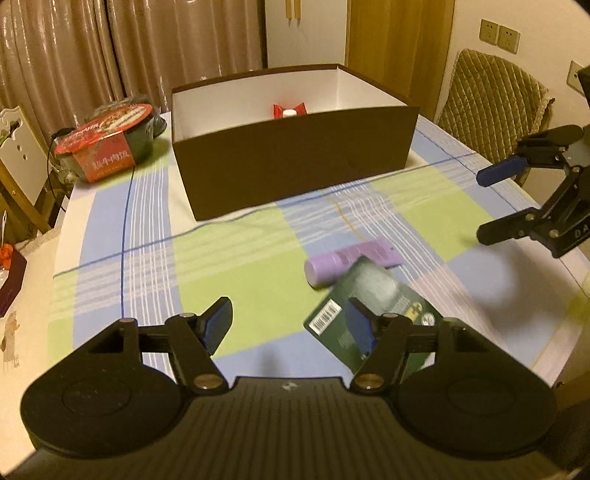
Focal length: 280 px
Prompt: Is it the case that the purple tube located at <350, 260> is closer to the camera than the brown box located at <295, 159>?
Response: yep

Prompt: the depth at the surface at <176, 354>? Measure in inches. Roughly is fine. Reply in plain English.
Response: From where the picture was taken, the surface at <176, 354> is about 3 in away.

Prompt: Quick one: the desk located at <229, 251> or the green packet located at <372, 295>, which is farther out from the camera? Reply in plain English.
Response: In this photo, of the green packet located at <372, 295> and the desk located at <229, 251>, the more distant one is the desk.

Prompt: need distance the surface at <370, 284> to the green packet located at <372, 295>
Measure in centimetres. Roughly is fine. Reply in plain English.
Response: The vector from the surface at <370, 284> to the green packet located at <372, 295> has a length of 1 cm.

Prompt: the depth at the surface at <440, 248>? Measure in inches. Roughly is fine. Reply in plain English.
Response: From the viewpoint of this photo, the surface at <440, 248> is 12 in away.

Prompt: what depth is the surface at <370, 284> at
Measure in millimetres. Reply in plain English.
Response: The surface at <370, 284> has a depth from the camera of 237 mm.

